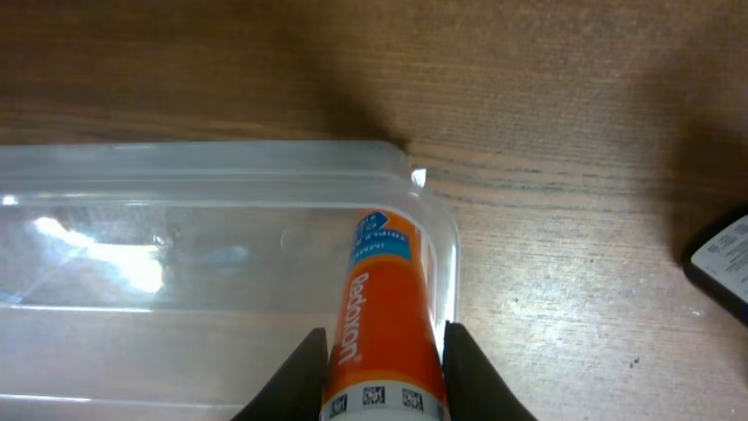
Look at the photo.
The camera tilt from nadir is 24 degrees.
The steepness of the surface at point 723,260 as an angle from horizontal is 89 degrees.
